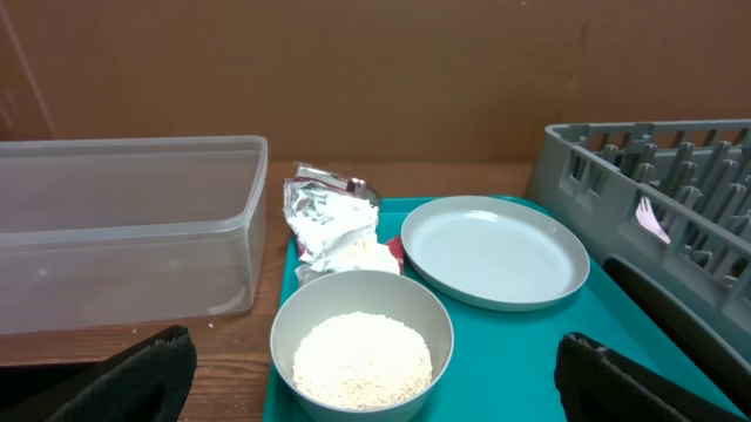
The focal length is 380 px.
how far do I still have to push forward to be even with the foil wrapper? About 28.5 centimetres along the axis.
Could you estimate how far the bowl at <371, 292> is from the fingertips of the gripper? Around 21.0 centimetres to the bowl at <371, 292>.
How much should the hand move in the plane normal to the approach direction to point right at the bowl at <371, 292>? It's 0.5 centimetres to the left and 11.8 centimetres down.
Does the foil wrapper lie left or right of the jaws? Left!
